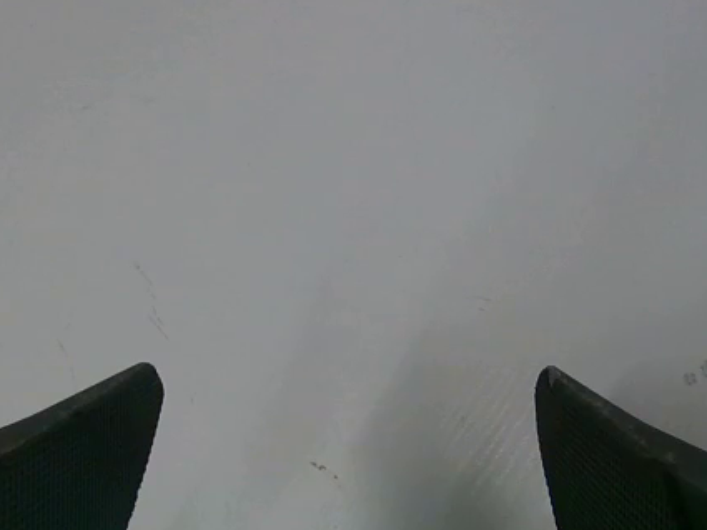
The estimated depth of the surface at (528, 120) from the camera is 22.5cm.
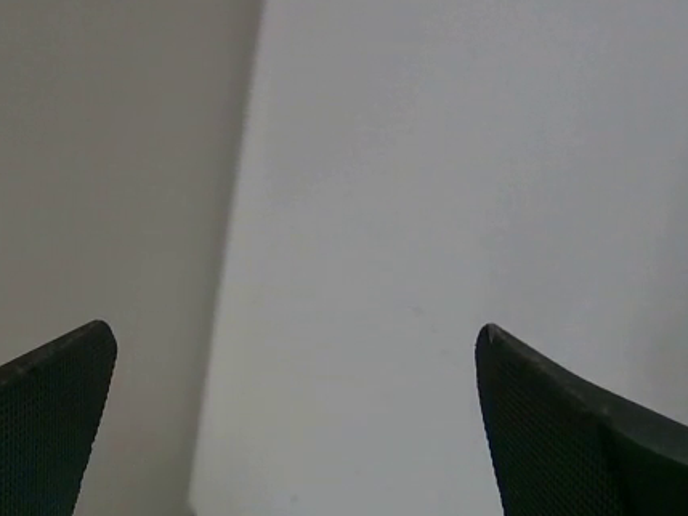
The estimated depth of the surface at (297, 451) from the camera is 44.1cm.
